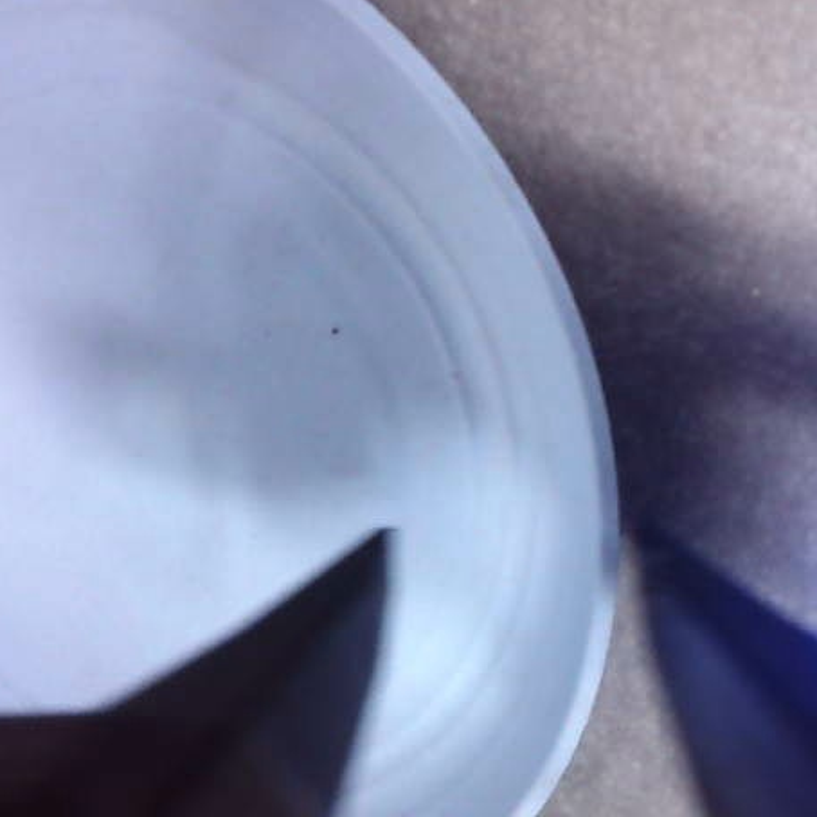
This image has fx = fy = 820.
Operator: What is the distance that the fingertips are from the plate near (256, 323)?
Robot: approximately 69 mm
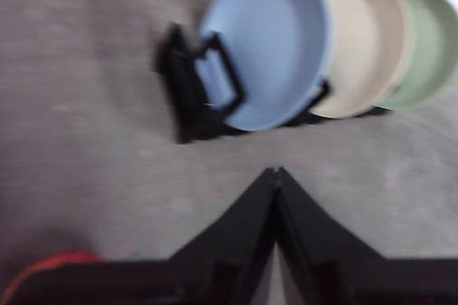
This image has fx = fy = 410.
Operator: What is the distance that the fingertips are from the blue plate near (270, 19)?
Robot: approximately 399 mm
